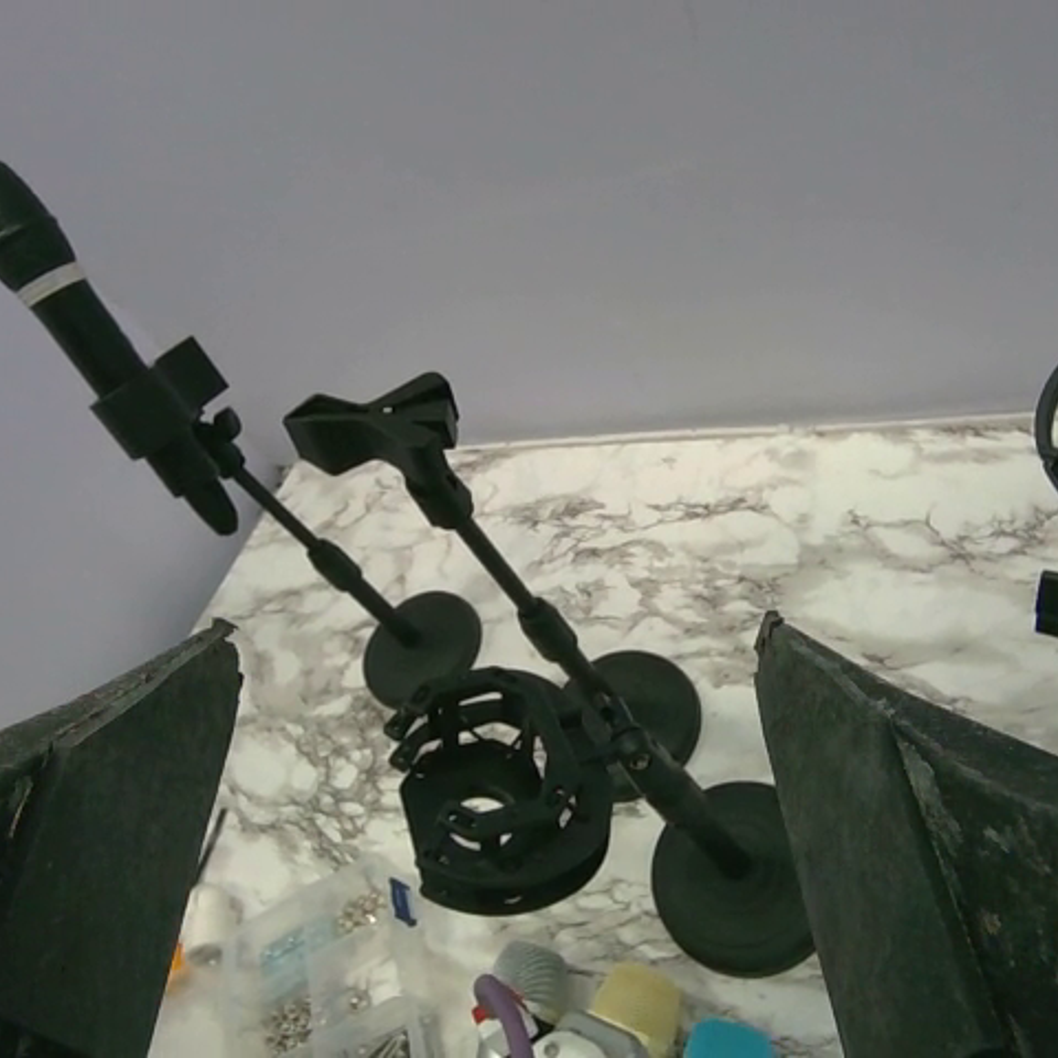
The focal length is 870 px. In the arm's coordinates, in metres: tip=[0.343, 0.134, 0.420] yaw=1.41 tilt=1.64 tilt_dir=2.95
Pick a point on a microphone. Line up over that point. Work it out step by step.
Microphone: pixel (18, 236)
Going straight down, the gripper lands: below the picture
Gap right in the picture ~ -0.275 m
Gap up in the picture ~ 0.339 m
Picture right, in the arm's axes = (cos(yaw), sin(yaw)) = (cos(1.41), sin(1.41)) = (0.160, 0.987)
Picture up, in the arm's axes = (-sin(yaw), cos(yaw)) = (-0.987, 0.160)
Move = gap right * picture right + gap up * picture up = -0.275 * (0.160, 0.987) + 0.339 * (-0.987, 0.160) = (-0.379, -0.217) m
Goal = tip + move = (0.343, 0.134) + (-0.379, -0.217) = (-0.036, -0.083) m
Distance to move = sqrt((-0.379)**2 + (-0.217)**2) = 0.437 m
Already lined up (within 0.02 m)? 0.437 >= 0.02, so no
